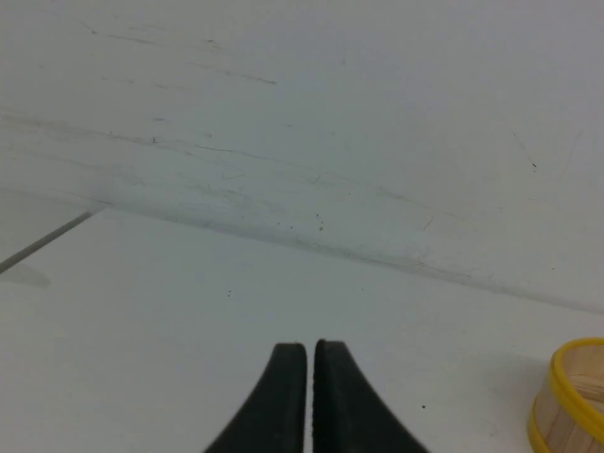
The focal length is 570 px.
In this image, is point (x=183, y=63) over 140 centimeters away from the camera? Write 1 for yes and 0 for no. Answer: 0
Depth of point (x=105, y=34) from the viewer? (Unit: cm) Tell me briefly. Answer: 77.5 centimeters from the camera.
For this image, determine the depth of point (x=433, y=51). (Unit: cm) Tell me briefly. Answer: Roughly 73.8 centimeters.
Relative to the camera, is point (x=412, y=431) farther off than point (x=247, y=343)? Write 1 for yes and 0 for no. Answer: 0
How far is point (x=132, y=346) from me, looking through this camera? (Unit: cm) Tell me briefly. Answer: About 50.3 centimeters.
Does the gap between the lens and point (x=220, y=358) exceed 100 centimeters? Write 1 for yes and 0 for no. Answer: 0
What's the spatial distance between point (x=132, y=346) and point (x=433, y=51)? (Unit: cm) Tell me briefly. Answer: The distance is about 51.7 centimeters.
